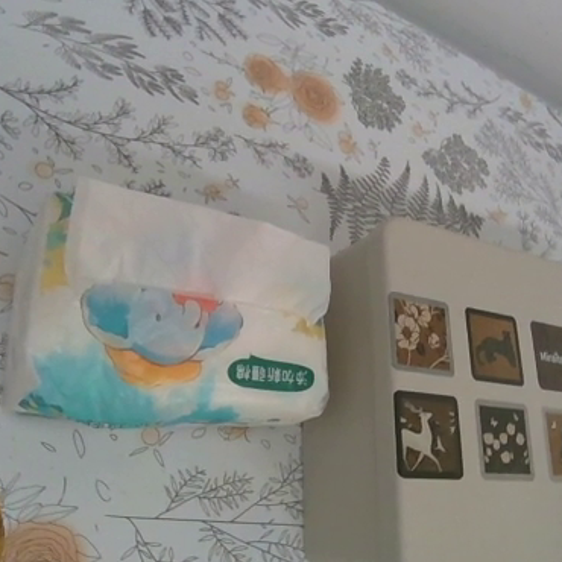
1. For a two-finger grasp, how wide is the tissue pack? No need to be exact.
about 0.10m
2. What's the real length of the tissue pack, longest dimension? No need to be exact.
about 0.14m
